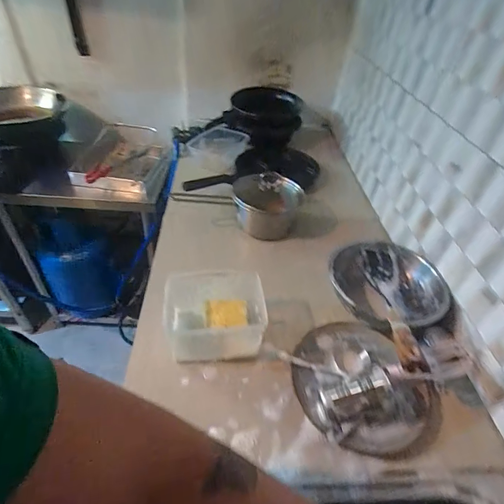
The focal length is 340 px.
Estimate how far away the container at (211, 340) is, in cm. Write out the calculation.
Edge pixels: (162, 316), (268, 316)
Physical span ≈ 18.3 cm
Span in the image = 268 - 162 = 106 px
Distance from the camera = focal length * physical span / span in the image = 340 * 18.3 / 106 = 58.7 cm
